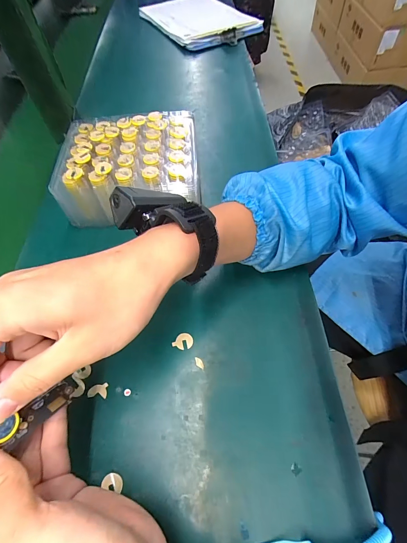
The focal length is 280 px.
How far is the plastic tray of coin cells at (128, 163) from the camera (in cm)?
36.5
